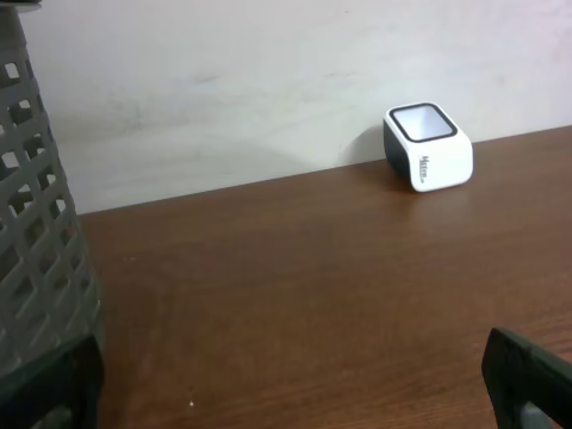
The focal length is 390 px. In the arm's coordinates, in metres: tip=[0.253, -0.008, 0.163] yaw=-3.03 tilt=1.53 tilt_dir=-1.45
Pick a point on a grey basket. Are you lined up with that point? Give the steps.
Grey basket: pixel (6, 291)
Spot straight below the gripper: below the image
Offset right in the image ≈ -0.172 m
Offset up in the image ≈ 0.104 m
Image right, in the arm's axes = (cos(yaw), sin(yaw)) = (cos(-3.03), sin(-3.03)) = (-0.994, -0.111)
Image up, in the arm's axes = (-sin(yaw), cos(yaw)) = (0.111, -0.994)
Move = offset right × image right + offset up × image up = -0.172 × (-0.994, -0.111) + 0.104 × (0.111, -0.994) = (0.183, -0.084) m
Target = tip + move = (0.253, -0.008) + (0.183, -0.084) = (0.436, -0.092) m
Distance to move = √(0.183² + (-0.084)²) = 0.201 m
Lined up (within 0.02 m)? 0.201 ≥ 0.02, so no
